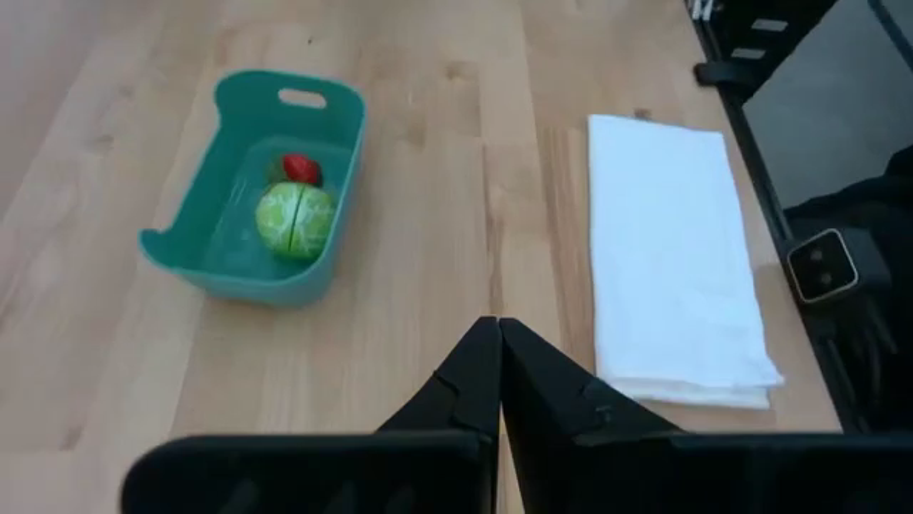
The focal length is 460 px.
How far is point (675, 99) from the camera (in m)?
0.425
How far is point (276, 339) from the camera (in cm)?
28.9
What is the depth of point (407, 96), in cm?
39.3
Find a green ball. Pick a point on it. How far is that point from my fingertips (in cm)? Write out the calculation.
Where the fingertips would meet: at (503, 342), depth ~ 11.0 cm
Green ball: at (296, 209), depth ~ 28.2 cm
Forward = object depth - fingertip depth = 28.2 - 11.0 = 17.2 cm
Right of the fingertips ~ -11.1 cm
Down from the fingertips ~ -5.1 cm
Distance = sqrt(forward**2 + right**2 + down**2) = sqrt(17.2**2 + (-11.1)**2 + (-5.1)**2) = 21.1 cm
